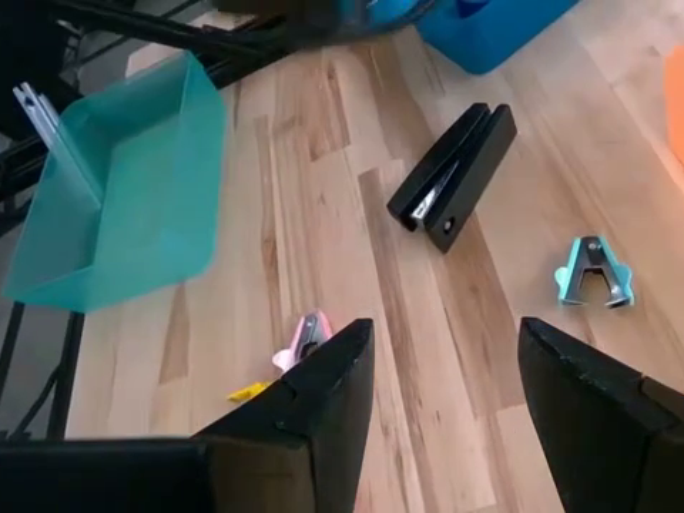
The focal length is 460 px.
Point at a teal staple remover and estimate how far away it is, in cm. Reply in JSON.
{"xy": [594, 265], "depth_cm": 29.5}
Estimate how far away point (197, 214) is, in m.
0.43
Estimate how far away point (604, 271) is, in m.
0.29
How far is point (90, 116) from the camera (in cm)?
55.1
